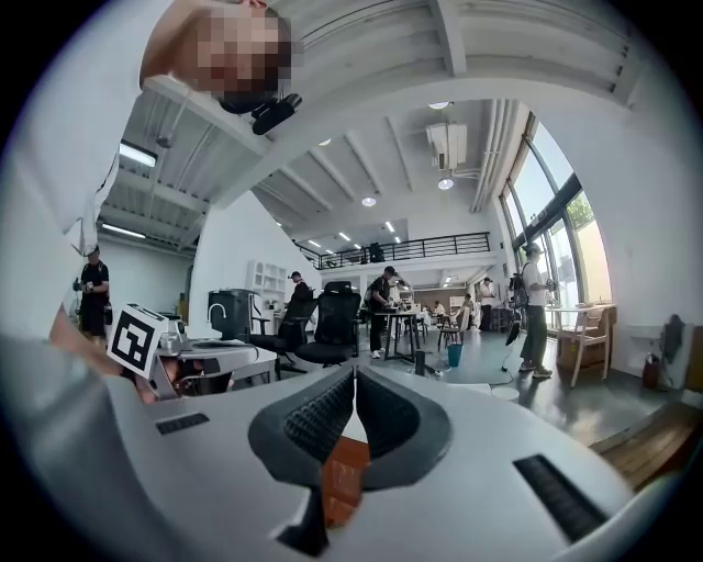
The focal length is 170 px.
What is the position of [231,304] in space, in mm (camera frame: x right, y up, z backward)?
(-1826, -326, -2126)

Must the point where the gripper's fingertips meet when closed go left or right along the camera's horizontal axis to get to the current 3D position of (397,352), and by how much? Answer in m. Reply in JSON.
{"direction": "right", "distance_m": 0.849}

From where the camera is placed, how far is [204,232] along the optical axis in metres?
2.15

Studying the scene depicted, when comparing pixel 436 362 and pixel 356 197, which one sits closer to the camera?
pixel 436 362

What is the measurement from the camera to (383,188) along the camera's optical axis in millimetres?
7312

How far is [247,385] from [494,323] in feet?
23.77

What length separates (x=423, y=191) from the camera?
23.252ft

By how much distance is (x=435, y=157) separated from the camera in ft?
14.40

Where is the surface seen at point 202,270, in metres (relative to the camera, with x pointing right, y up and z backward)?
(-2.485, 0.203, -2.155)

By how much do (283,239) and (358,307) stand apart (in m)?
4.05

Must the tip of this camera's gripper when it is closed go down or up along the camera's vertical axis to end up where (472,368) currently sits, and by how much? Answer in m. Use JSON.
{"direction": "down", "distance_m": 1.225}

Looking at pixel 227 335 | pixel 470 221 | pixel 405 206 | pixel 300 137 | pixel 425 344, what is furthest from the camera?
pixel 405 206

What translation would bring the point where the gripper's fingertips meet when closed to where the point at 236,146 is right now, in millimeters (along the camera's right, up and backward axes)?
(-1482, 1797, -1367)

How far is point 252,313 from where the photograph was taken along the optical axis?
2.43 m

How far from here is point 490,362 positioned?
2047mm

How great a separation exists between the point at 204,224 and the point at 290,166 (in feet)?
17.89

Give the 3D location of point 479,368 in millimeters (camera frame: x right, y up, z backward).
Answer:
(1874, -1272, -1931)

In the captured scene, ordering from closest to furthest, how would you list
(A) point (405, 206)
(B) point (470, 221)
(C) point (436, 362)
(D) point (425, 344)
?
(C) point (436, 362)
(D) point (425, 344)
(B) point (470, 221)
(A) point (405, 206)

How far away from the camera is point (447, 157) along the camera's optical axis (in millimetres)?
4243

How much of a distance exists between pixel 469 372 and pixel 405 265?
563.6 cm

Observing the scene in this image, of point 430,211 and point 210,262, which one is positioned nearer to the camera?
point 210,262

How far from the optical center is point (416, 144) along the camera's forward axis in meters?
4.67

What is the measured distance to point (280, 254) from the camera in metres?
4.70

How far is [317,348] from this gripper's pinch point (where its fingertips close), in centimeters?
167.9

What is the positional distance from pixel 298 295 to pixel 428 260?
19.603ft

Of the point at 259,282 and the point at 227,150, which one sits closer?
the point at 227,150

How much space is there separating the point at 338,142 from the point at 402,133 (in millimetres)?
2303
